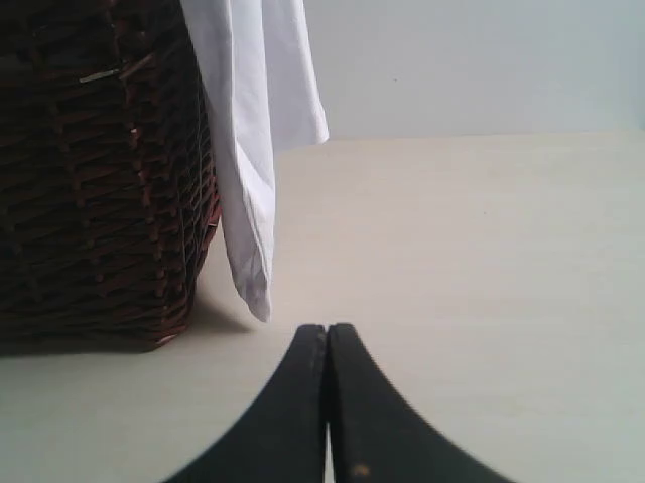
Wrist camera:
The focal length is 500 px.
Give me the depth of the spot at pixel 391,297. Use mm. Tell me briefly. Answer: That's 407 mm.
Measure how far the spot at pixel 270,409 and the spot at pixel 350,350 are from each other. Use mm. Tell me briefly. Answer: Just about 26 mm.
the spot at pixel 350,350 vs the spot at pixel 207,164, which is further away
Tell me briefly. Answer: The spot at pixel 207,164.
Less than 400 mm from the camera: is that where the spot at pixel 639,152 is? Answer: nope
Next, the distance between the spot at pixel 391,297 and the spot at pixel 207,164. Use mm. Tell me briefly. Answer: About 181 mm apart.
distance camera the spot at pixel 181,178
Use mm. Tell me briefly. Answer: 324 mm or so.
